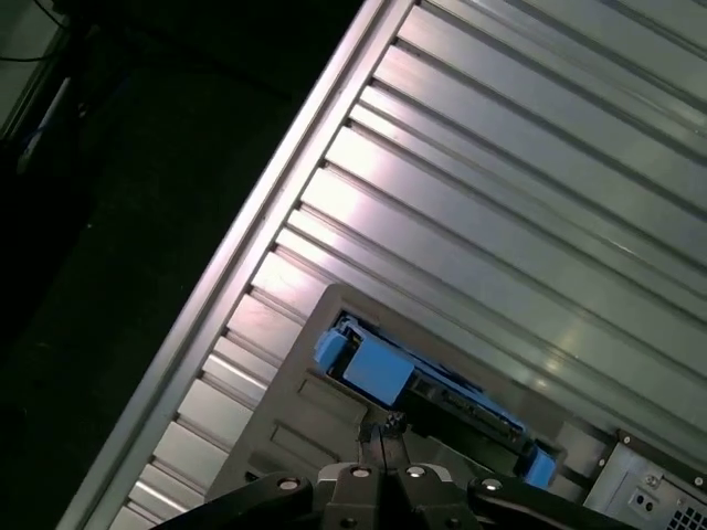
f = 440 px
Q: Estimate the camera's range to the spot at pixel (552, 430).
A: roughly 0.345 m
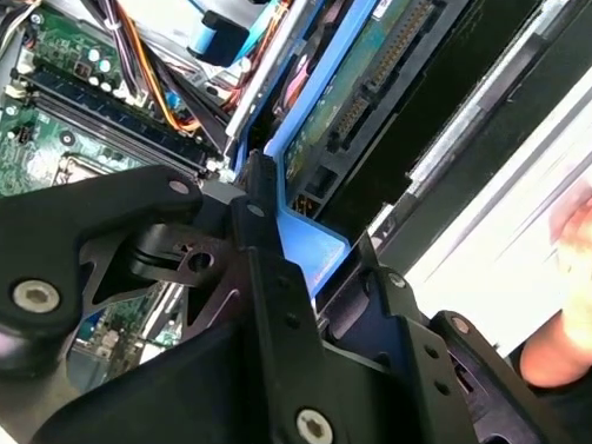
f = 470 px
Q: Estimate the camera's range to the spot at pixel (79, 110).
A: roughly 0.317 m
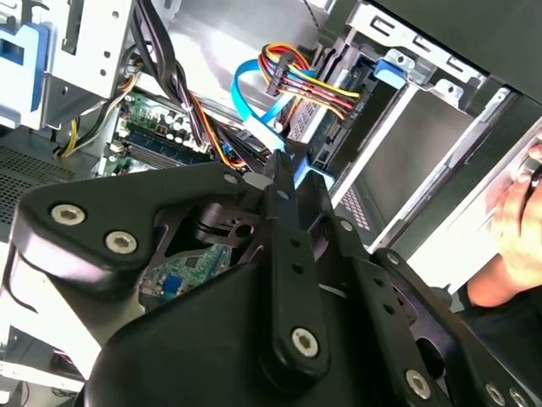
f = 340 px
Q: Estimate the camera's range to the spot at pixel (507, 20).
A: roughly 0.157 m
